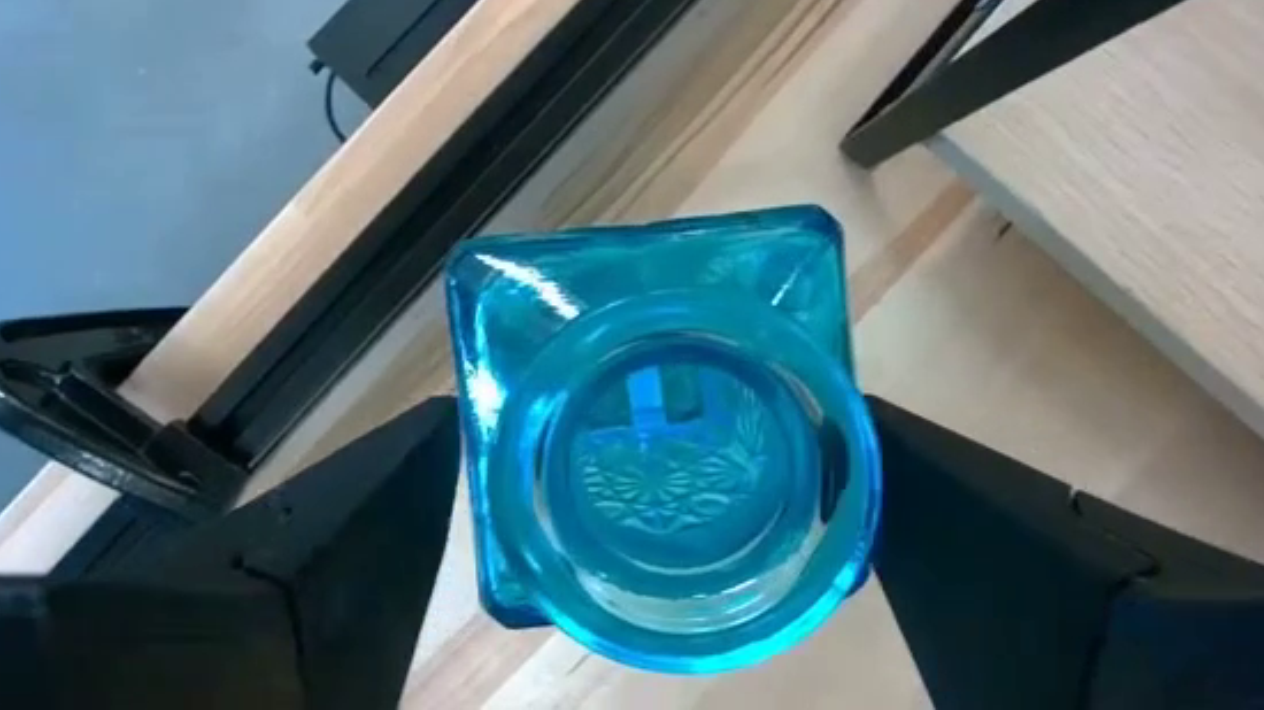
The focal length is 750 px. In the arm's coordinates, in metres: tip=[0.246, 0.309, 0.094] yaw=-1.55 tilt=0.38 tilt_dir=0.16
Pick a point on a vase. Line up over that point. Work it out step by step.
Vase: pixel (660, 456)
Where the gripper would land: (661, 432)
Offset right in the picture ≈ 0.000 m
Offset up in the picture ≈ 0.000 m
Picture right, in the arm's axes = (cos(yaw), sin(yaw)) = (cos(-1.55), sin(-1.55)) = (0.021, -1.000)
Picture up, in the arm's axes = (-sin(yaw), cos(yaw)) = (1.000, 0.021)
Move = offset right * picture right + offset up * picture up = 0.000 * (0.021, -1.000) + 0.000 * (1.000, 0.021) = (0.000, 0.000) m
Target = tip + move = (0.246, 0.309) + (0.000, 0.000) = (0.246, 0.309) m
Length of the move = sqrt(0.000^2 + 0.000^2) = 0.000 m
Already lined up (within 0.02 m)? 0.000 < 0.02, so yes
